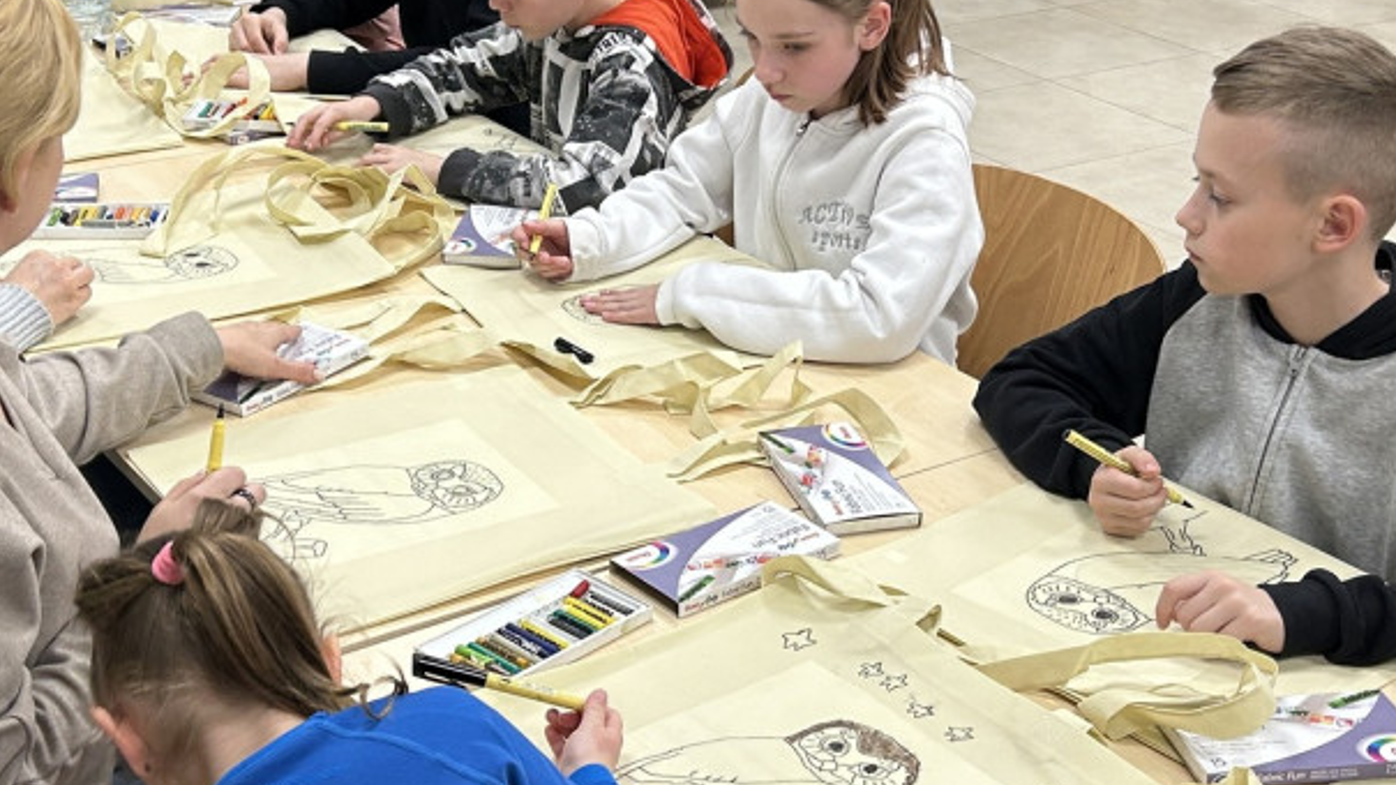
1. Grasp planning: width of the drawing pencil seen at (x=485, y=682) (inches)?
0.4 in
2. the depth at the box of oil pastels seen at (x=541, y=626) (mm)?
1803 mm
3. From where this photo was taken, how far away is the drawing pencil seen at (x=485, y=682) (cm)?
174.9 cm
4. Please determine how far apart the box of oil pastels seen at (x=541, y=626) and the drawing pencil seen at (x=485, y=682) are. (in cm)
7.6 cm
